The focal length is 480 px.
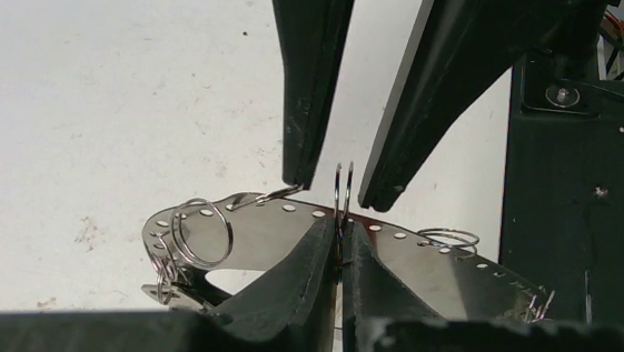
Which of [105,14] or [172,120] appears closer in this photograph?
[172,120]

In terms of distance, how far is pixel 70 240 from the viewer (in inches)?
17.47

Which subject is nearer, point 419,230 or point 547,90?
point 419,230

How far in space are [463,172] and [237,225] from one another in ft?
0.962

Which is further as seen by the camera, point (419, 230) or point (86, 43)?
point (86, 43)

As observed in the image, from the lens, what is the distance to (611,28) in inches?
18.78

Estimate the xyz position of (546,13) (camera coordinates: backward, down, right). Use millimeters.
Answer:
(-83, -29, 42)

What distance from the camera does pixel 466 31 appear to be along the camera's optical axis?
0.090 meters

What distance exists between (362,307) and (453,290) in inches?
3.45

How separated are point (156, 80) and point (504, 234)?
403 mm

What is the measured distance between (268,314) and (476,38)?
64 mm

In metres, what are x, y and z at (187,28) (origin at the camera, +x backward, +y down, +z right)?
(-0.599, -0.179, -0.149)

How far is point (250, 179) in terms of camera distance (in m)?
0.447

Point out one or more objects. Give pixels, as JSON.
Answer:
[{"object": "keyring", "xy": [226, 248]}]

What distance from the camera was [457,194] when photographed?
398mm

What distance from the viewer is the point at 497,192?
1.288 ft

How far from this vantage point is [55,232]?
1.482 ft

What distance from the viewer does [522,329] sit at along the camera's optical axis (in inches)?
1.27
